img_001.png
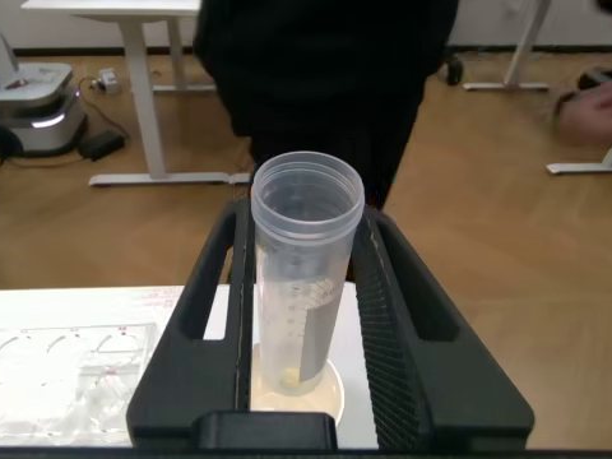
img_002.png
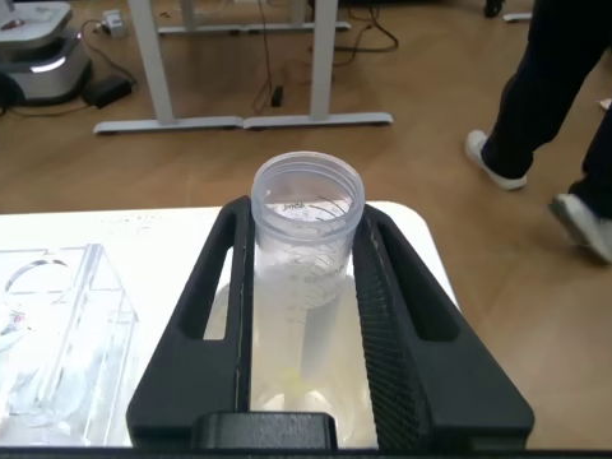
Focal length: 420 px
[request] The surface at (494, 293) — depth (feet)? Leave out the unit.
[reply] 3.8
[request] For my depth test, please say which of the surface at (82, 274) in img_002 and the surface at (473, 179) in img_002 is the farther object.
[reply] surface at (473, 179) in img_002
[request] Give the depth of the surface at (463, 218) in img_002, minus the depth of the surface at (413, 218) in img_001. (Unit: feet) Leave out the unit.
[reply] -1.1
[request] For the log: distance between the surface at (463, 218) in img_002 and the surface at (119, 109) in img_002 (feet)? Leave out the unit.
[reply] 4.6
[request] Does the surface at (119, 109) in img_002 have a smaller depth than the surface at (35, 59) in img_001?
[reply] Yes
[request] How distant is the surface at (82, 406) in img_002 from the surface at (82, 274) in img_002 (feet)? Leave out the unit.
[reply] 0.2
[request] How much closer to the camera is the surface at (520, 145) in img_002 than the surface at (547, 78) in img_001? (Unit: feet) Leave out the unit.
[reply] 5.3
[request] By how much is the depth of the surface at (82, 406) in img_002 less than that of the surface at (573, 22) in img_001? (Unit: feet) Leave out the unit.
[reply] 9.9
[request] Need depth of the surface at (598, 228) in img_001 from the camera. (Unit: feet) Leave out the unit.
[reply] 5.6
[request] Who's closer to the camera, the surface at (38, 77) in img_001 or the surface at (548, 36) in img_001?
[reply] surface at (38, 77) in img_001
